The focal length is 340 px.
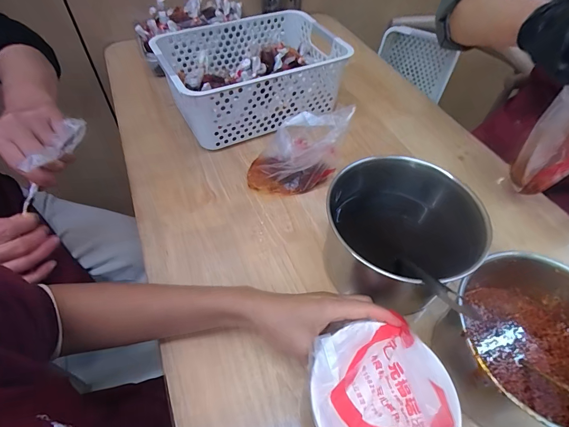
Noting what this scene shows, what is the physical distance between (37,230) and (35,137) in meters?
0.116

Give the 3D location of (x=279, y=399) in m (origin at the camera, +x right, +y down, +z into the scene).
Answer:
(-0.005, 0.190, 0.344)

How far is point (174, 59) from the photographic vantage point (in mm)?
602

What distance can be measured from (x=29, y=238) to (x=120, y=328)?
18.6 centimetres

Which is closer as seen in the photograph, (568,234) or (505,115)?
(568,234)

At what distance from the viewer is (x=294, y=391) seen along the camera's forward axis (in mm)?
348

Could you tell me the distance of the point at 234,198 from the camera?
0.510 meters

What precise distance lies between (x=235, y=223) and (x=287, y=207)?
83 mm

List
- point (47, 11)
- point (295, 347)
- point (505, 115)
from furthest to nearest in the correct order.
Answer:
1. point (505, 115)
2. point (47, 11)
3. point (295, 347)

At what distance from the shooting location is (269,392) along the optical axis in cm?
34.8

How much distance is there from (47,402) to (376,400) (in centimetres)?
25.9

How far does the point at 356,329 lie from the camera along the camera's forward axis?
12.70 inches

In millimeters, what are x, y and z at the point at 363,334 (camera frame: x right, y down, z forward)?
(76, 116, 323)

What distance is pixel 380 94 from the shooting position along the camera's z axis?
2.395 feet

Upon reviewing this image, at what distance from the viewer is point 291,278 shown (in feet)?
1.442

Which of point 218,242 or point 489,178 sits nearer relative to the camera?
point 218,242

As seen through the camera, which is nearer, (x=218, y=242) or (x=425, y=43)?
(x=218, y=242)

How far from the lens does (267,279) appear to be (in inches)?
17.12

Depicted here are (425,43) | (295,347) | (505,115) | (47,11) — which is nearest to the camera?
(295,347)

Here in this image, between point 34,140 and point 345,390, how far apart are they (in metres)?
0.439

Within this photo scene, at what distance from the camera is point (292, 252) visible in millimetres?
455

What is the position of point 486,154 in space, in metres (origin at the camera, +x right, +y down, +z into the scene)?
(0.344, -0.100, 0.572)

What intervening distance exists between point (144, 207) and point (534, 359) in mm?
505
